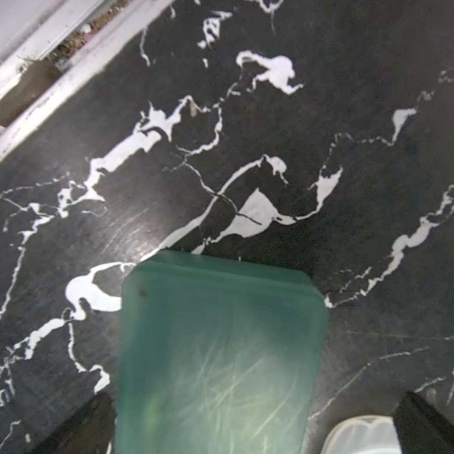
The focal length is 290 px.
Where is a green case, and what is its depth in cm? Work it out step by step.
Position in the image: (224, 324)
Edge pixels: (118, 379), (312, 389)
Size in pixels = sqrt((312 - 118)^2 + (389 - 379)^2) = 194 px
Actual size ≈ 6.6 cm
Distance = focal length * actual size / size in pixels = 290 * 6.6 / 194 = 9.9 cm
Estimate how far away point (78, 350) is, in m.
0.13
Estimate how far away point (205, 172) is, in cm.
11.0
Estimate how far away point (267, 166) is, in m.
0.11
